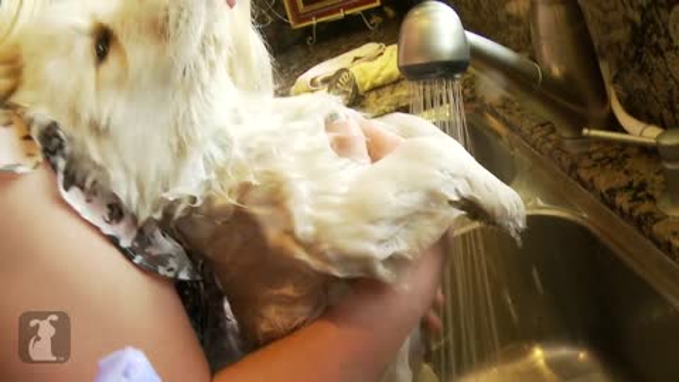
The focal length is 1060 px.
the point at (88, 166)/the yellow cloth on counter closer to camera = the point at (88, 166)
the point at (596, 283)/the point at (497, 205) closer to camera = the point at (497, 205)
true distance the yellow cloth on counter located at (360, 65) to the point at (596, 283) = 79.1 cm
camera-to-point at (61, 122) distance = 92.1 cm
